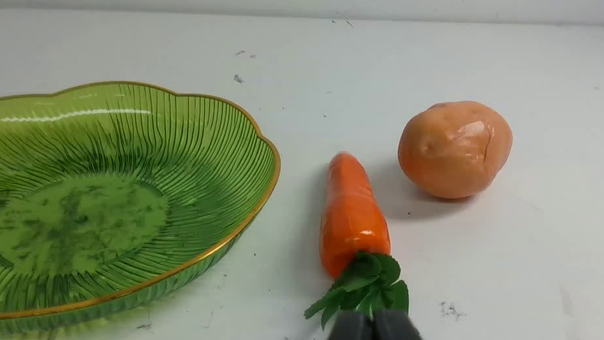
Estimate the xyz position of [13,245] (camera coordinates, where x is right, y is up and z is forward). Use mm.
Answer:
(-172, -46, 370)

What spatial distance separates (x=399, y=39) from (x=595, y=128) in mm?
256

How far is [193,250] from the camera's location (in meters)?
0.36

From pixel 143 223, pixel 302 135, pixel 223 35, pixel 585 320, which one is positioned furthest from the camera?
pixel 223 35

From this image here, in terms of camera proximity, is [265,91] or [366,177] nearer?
[366,177]

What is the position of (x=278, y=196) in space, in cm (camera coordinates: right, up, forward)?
(-1.6, -1.8, 41.4)

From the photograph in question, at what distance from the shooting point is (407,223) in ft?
1.27

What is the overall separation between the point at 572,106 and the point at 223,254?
37.0cm

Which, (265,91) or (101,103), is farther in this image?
(265,91)

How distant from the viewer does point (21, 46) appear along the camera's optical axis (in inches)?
25.37

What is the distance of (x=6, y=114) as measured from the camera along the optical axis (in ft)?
1.44

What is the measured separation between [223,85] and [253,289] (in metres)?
0.28

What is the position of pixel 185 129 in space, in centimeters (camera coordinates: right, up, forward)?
(-8.7, 3.0, 45.6)

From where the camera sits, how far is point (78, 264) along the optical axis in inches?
13.95

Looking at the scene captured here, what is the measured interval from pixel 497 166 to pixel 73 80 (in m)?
0.40

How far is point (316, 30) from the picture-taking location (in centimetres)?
70.0

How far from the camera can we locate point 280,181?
0.43m

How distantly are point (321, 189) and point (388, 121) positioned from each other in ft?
0.40

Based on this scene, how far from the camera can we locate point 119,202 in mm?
408

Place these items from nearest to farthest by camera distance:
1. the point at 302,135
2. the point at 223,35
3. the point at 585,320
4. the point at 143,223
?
the point at 585,320
the point at 143,223
the point at 302,135
the point at 223,35

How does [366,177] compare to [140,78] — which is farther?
[140,78]

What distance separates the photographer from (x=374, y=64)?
0.62 metres
